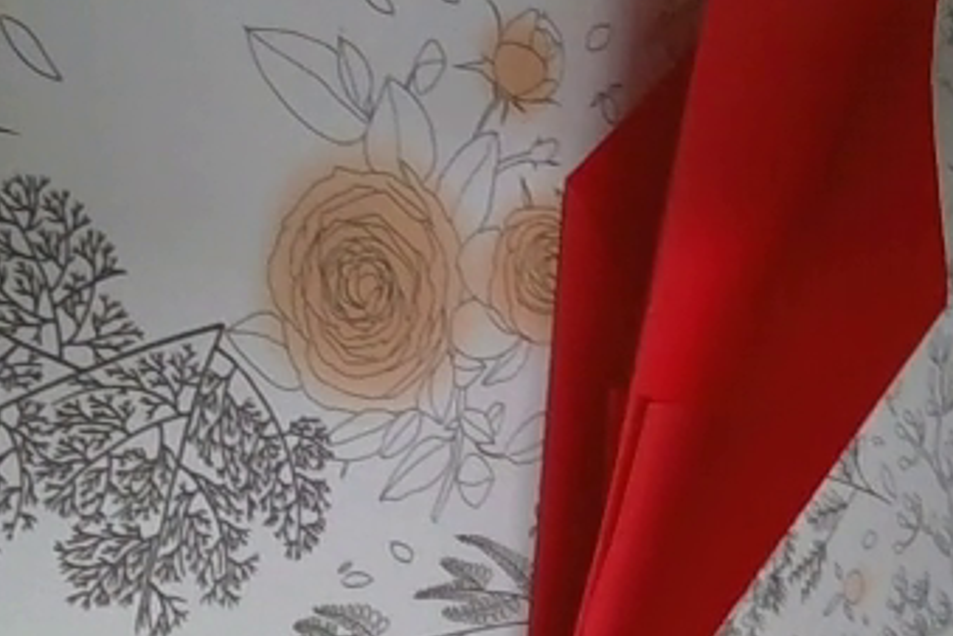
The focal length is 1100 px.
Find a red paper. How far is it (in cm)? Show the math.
Pixel: (754, 240)
Edges: (557, 318), (835, 460)
Size in pixels = √((835 − 557)² + (460 − 318)²) = 312 px
Real size ≈ 5.8 cm
Depth = focal length × real size ÷ size in pixels = 1100 × 5.8 ÷ 312 = 20.4 cm
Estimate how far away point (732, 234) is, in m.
0.211
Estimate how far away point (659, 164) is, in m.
0.219
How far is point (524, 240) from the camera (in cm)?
20.7
